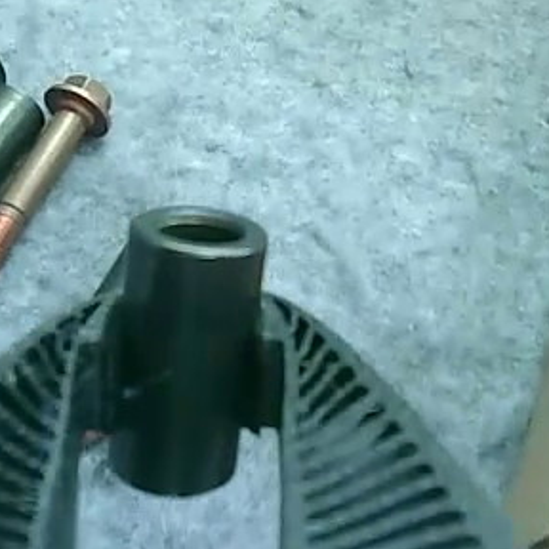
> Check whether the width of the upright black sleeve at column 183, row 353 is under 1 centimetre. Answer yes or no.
no
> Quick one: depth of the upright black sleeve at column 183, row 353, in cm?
approximately 11.1 centimetres
